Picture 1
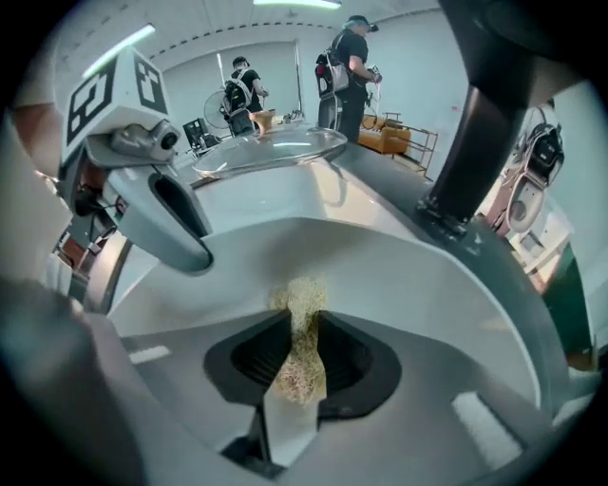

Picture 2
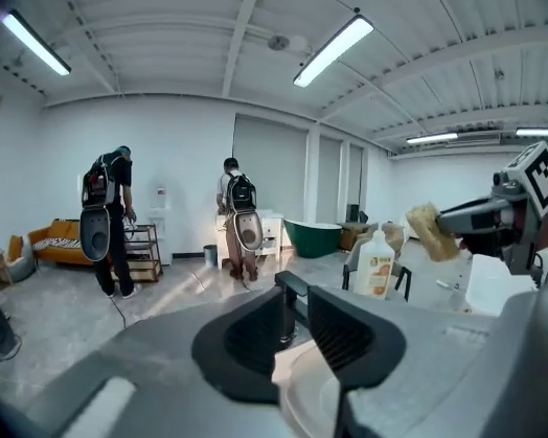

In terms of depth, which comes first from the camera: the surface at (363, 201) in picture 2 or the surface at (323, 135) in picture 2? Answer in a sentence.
The surface at (323, 135) in picture 2 is closer.
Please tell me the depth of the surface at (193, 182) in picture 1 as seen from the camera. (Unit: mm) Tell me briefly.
Somewhere near 192 millimeters.
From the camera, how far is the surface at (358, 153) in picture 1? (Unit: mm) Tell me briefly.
Depth: 207 millimeters.
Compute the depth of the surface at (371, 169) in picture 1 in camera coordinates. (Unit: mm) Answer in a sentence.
Its depth is about 166 millimeters.
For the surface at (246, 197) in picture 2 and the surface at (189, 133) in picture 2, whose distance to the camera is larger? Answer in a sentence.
The surface at (189, 133) in picture 2 lies farther out.
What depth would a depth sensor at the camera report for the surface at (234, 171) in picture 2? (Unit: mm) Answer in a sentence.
Its depth is about 1901 millimeters.
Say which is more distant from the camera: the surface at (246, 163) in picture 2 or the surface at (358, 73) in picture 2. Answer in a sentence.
The surface at (246, 163) in picture 2 is further.
